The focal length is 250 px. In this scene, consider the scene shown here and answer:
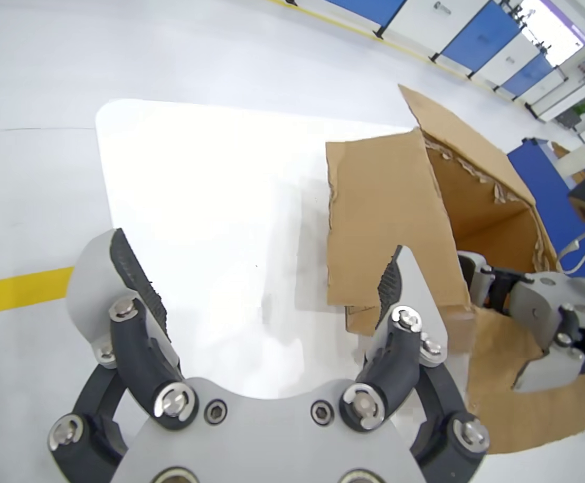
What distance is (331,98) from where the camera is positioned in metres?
2.022

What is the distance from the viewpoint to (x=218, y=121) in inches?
14.84

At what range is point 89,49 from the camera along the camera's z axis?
42.99 inches

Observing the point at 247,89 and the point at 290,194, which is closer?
the point at 290,194

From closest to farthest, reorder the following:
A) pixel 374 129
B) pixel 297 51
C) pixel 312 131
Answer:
pixel 312 131, pixel 374 129, pixel 297 51

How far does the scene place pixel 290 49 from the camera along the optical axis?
2.029m

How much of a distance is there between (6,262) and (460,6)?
16.475 ft

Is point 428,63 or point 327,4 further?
point 428,63

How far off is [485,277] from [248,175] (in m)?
0.307

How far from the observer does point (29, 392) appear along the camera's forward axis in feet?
1.955

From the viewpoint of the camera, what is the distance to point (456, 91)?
145.11 inches

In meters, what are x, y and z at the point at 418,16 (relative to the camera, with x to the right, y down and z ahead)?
(1.618, -2.863, 3.111)

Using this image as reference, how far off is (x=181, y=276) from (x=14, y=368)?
0.814m

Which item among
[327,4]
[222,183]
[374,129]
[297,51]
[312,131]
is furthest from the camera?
[327,4]

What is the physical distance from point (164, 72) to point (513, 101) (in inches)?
262.78

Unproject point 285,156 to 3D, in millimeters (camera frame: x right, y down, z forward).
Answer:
(-11, -142, 423)

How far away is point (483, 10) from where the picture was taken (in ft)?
10.625

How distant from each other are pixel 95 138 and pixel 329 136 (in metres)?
1.024

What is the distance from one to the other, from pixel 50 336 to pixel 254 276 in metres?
0.812

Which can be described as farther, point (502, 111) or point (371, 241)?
point (502, 111)

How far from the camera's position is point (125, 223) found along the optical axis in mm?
253

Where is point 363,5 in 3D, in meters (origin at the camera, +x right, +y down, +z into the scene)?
(0.828, -2.710, 2.775)

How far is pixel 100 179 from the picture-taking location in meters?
0.903
